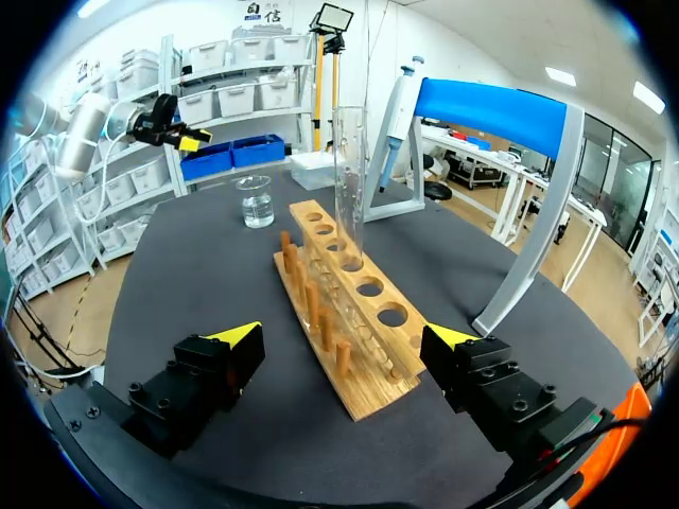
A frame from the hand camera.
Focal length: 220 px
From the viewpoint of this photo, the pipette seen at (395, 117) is 27.5 cm away.
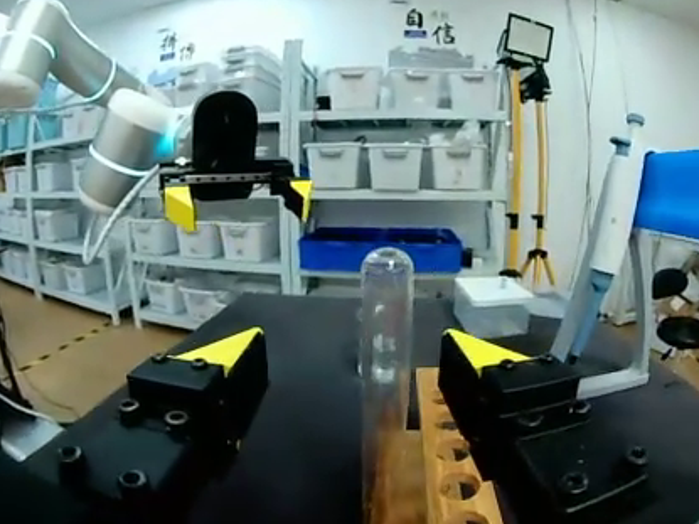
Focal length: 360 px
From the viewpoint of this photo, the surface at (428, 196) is 174.8 cm away.
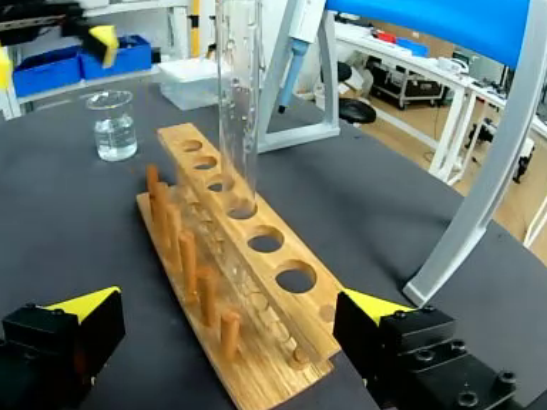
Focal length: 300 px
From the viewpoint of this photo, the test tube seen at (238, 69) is 12.7 cm away.
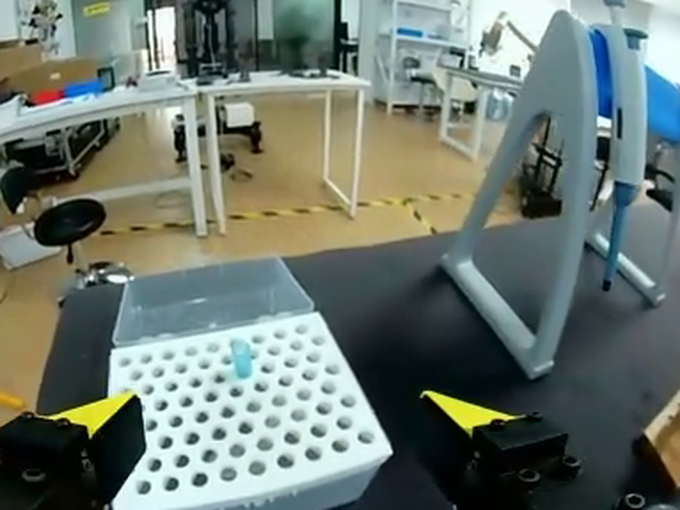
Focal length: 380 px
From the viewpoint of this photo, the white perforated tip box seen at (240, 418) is 16.1 cm away.
